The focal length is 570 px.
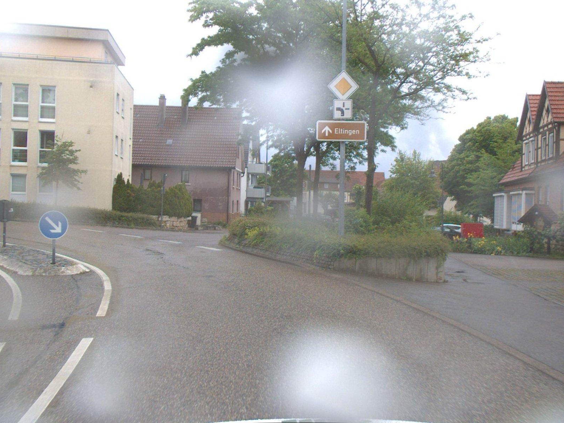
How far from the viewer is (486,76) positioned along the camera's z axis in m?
17.6

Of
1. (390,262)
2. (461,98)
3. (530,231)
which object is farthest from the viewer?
(530,231)

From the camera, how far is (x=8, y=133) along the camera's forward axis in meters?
36.9

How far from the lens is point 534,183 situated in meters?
33.7

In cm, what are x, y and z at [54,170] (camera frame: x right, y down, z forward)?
(-1292, -222, 3275)

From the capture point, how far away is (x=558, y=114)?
99.0ft

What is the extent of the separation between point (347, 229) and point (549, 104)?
20496 millimetres

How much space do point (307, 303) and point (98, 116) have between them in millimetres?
31954

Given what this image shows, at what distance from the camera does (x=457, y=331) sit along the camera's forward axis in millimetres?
7046

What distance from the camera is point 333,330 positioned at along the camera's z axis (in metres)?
7.15

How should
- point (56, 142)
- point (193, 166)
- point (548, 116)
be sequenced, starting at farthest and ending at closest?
point (193, 166) → point (56, 142) → point (548, 116)

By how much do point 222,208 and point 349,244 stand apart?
3731 cm

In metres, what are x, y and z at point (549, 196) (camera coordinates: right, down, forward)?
(14.89, -0.77, 31.33)

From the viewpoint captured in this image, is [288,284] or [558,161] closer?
[288,284]

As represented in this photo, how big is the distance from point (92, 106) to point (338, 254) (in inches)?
1127

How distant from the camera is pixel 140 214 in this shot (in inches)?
1353

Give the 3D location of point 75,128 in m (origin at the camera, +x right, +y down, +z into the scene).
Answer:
(-13.39, -5.16, 37.35)

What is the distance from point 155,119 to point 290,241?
40214mm

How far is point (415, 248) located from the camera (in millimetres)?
13722

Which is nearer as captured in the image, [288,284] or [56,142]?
[288,284]

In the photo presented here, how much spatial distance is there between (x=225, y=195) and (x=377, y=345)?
4426 centimetres

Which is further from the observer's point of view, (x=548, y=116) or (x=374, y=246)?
(x=548, y=116)

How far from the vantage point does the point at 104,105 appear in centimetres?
3754
